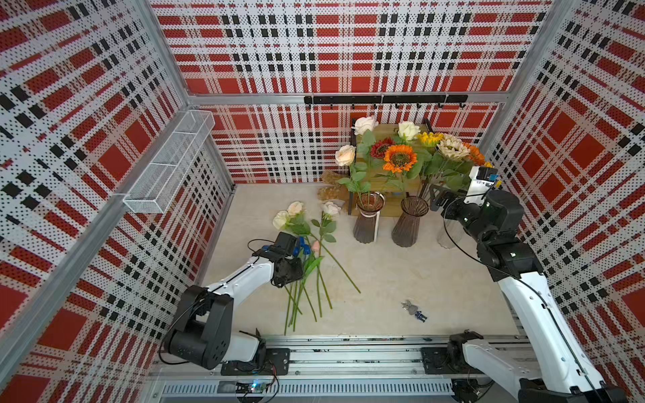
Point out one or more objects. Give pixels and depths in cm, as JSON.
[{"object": "white rose flower", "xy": [408, 130], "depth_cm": 80.1}, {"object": "large cream sunflower", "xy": [451, 145], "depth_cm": 75.4}, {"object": "red gerbera flower", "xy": [378, 148], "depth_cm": 79.2}, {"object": "pale pink rose flower", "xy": [365, 126], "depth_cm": 79.6}, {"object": "clear glass vase", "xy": [452, 230], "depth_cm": 91.4}, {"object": "aluminium base rail", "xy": [421, 355], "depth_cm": 75.9}]
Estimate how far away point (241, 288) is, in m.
0.508
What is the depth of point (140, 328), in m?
0.708
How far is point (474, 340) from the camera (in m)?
0.649
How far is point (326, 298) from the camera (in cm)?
87.8
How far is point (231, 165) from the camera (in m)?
1.204
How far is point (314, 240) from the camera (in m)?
1.022
